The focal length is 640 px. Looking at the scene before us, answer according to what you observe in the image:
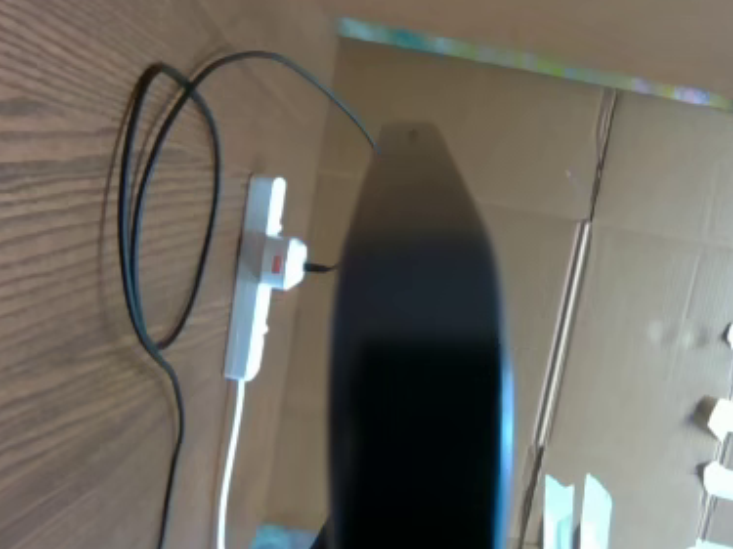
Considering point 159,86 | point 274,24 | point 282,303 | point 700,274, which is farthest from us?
point 700,274

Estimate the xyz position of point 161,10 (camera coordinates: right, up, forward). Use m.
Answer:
(-0.115, 0.149, 0.373)

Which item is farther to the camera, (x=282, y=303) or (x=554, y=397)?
(x=554, y=397)

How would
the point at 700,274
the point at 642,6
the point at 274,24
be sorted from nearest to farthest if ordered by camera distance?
the point at 274,24
the point at 642,6
the point at 700,274

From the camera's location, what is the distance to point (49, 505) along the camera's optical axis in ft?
1.105

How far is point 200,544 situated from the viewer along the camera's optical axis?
0.657 metres

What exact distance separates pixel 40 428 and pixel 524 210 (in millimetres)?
833

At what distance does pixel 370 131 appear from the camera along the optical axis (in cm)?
101.7

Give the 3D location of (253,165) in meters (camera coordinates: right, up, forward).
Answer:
(-0.108, 0.105, 0.629)

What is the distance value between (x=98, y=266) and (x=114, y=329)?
0.047 metres

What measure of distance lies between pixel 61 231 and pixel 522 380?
86.1 cm

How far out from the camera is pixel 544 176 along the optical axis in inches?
39.68

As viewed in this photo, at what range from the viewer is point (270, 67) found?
62.9 cm

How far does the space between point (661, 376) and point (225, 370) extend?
744 millimetres

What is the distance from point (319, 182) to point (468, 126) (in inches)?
9.92

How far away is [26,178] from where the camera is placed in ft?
0.897

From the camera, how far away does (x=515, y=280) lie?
40.41 inches

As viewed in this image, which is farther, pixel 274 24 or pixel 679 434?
pixel 679 434

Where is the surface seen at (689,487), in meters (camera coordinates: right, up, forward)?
(0.554, -0.366, 1.036)

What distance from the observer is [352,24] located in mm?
983

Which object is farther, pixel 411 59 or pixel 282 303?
pixel 411 59

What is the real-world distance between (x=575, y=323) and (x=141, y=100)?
0.831m

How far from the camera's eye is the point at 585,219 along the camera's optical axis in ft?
3.311
